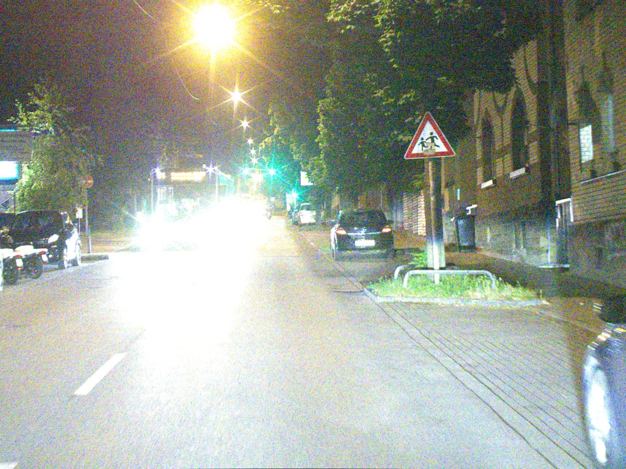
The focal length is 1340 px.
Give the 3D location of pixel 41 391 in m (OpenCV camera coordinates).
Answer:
(-2.34, 1.34, 11.51)

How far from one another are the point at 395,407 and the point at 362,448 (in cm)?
171

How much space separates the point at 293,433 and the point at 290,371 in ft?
11.3

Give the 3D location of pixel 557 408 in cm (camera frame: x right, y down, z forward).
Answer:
(185, 131, 1019)

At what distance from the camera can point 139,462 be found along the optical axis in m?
8.24

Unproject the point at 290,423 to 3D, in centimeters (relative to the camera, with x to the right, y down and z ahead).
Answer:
(-16, 135, 963)

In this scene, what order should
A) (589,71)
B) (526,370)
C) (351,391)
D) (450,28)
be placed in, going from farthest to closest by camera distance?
1. (589,71)
2. (450,28)
3. (526,370)
4. (351,391)

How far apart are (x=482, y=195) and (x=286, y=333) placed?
2513 cm

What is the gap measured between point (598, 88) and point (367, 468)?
716 inches

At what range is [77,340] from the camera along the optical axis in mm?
15818

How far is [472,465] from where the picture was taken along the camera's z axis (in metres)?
8.20

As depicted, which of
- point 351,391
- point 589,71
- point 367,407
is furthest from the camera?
point 589,71

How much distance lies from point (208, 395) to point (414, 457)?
305 cm

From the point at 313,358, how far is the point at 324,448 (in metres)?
5.04

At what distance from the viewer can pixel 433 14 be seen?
766 inches

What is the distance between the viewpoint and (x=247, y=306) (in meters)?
20.5

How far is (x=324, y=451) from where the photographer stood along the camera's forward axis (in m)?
8.52

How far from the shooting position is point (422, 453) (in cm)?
843

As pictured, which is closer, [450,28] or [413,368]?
[413,368]

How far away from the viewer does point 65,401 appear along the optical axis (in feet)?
35.5

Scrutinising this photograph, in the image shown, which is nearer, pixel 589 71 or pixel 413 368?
pixel 413 368

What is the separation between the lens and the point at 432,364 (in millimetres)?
13050

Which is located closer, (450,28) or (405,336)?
(405,336)
